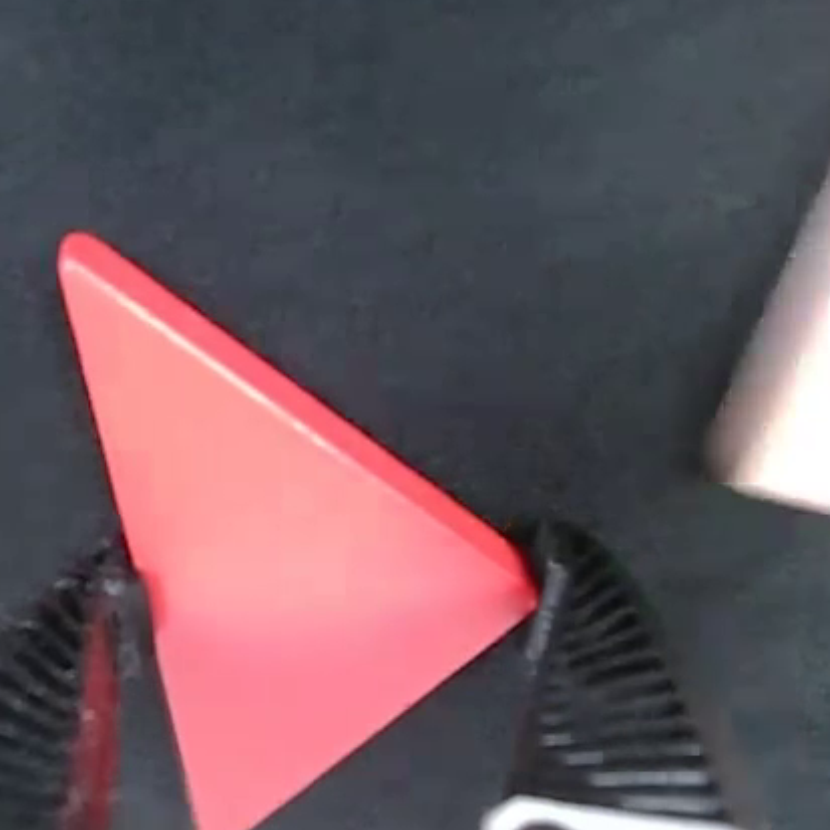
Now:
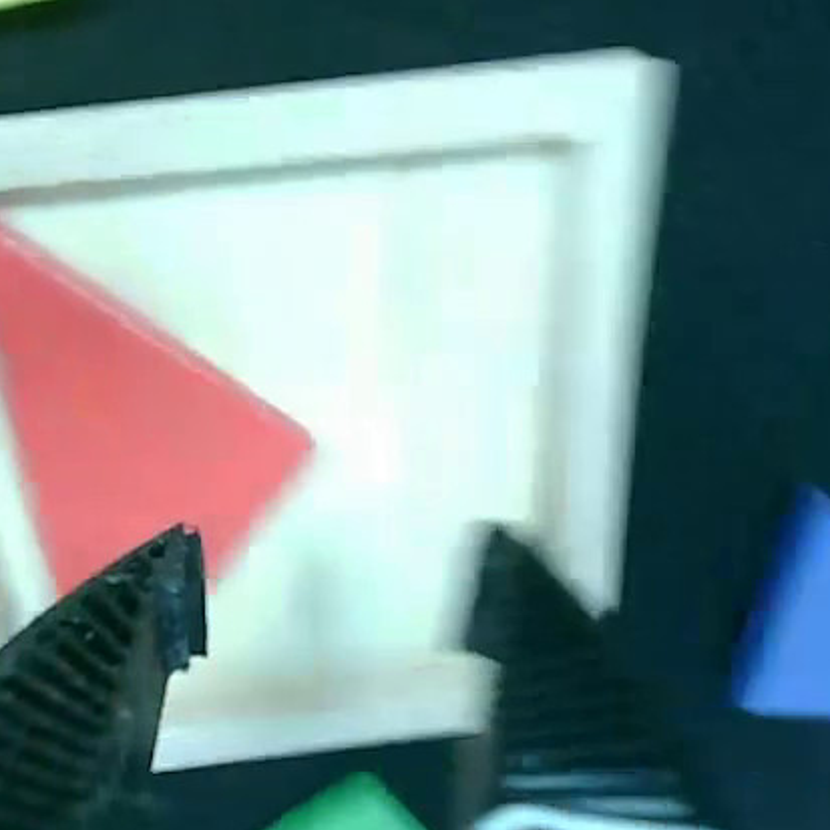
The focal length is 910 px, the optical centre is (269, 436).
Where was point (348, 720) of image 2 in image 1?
out of view
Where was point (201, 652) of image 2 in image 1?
moved
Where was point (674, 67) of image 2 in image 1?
out of view
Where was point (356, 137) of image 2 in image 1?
out of view
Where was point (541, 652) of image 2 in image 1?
on the gripper
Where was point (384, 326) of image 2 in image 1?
out of view
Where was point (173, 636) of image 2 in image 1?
on the gripper
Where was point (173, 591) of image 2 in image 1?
on the gripper
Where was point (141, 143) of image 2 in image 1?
out of view
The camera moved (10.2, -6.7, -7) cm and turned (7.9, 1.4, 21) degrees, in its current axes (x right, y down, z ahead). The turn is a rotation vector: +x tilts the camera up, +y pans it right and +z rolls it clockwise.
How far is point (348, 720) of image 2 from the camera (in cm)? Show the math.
Same point in image 1: out of view, so can't triangulate
Estimated depth ≈ 18.2 cm
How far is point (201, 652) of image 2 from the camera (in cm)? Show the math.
Same point in image 1: it moved, so can't triangulate
Estimated depth ≈ 12.6 cm
